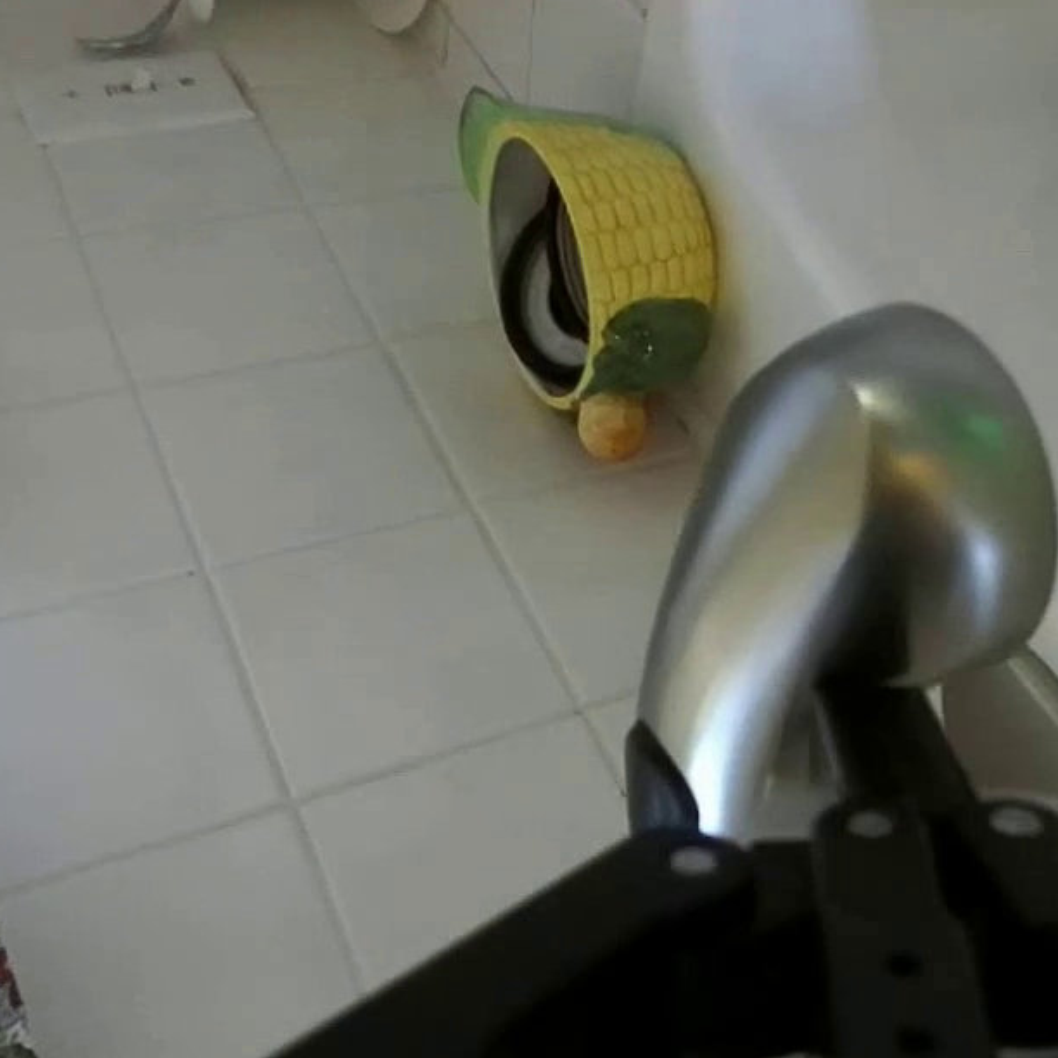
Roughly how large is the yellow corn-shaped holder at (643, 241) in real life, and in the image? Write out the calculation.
Real size: about 13.3 cm
Edges: (565, 113), (647, 428)
Size in the image = sqrt((647 - 565)^2 + (428 - 113)^2) = 325 px
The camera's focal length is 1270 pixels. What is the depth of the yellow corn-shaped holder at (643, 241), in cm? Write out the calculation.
Distance = focal length * real size / size in the image = 1270 * 13.3 / 325 = 52.0 cm
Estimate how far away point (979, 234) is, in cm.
51.5
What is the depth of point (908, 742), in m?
0.146
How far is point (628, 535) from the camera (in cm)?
54.2
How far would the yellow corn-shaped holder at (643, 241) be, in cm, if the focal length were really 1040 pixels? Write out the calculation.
Distance = focal length * real size / size in the image = 1040 * 13.3 / 325 = 42.6 cm
